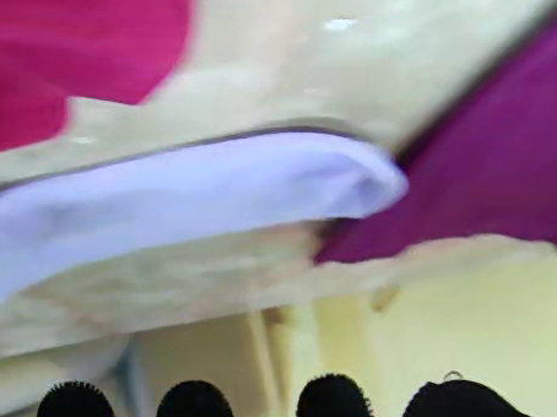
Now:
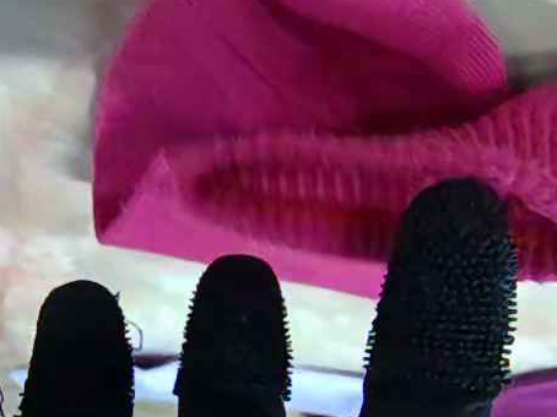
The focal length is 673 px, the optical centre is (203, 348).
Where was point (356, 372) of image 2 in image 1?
[261, 129]
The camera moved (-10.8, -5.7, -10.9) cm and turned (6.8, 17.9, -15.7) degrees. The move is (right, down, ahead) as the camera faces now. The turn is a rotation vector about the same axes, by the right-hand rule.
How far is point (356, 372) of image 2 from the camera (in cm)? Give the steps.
In image 1: (261, 129)
Lens distortion: small
Without the rotation = (261, 129) rotated by (-6.8, -17.9, 15.7) degrees = (98, 207)
Parallax in x = 98 - 356 = -258 px
Pixels from centre = 98 - 203 = -105 px
Depth = (focal length * move right - pixels from centre * move ahead) / parallax = (673 * (-10.8) - (-105) * (-10.9)) / (-258) = (-7268.4 - 1144.5) / (-258) = -8412.9 / (-258) = 32.6 cm
